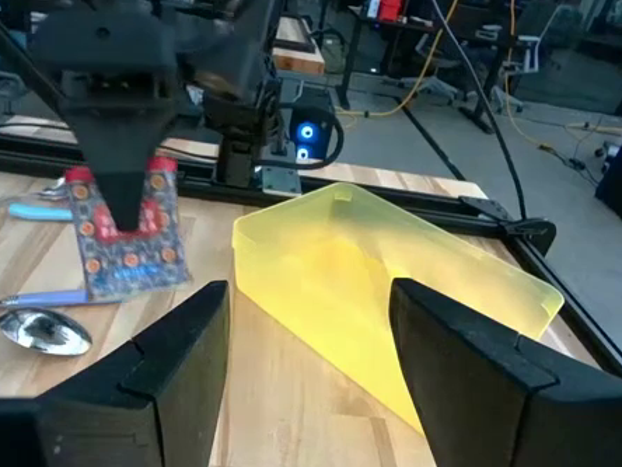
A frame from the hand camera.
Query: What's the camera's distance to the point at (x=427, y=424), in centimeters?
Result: 9.0 centimeters
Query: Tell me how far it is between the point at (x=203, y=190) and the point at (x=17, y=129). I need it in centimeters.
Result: 31.0 centimeters
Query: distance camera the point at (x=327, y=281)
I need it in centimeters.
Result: 48.0 centimeters
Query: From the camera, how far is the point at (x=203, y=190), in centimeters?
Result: 56.7 centimeters
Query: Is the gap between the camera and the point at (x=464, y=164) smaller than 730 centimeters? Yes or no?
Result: yes
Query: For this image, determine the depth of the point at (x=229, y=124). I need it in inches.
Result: 20.6 inches
